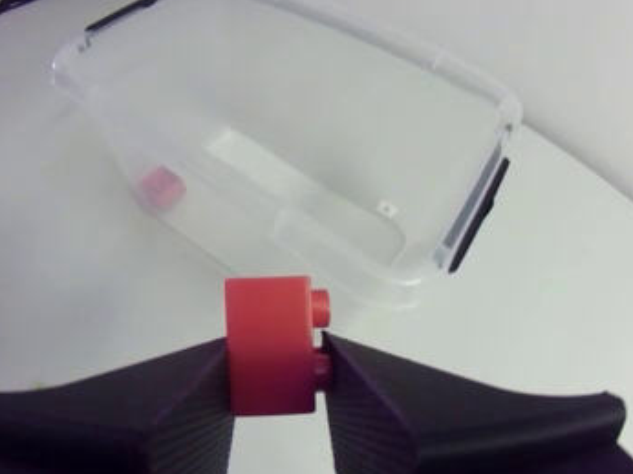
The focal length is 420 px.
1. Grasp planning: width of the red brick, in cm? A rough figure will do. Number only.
2
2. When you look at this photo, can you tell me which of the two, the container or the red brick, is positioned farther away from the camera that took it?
container
